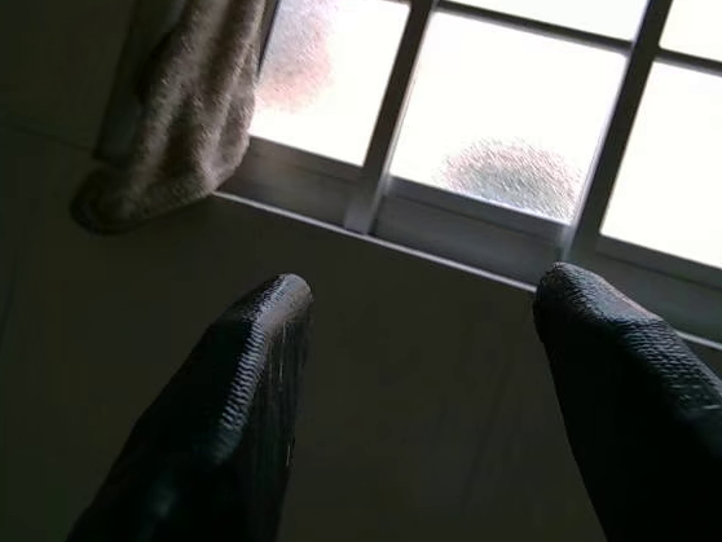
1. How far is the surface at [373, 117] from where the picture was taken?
The camera is 47.8 cm from the surface at [373, 117].
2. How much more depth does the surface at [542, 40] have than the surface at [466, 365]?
9.8 cm more distance.
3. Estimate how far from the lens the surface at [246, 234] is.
The surface at [246, 234] sits about 39.3 cm away.
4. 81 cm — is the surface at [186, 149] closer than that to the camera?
Yes
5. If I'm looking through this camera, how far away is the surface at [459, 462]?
Looks like 35.8 cm.
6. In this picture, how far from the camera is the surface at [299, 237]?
About 38.7 cm.
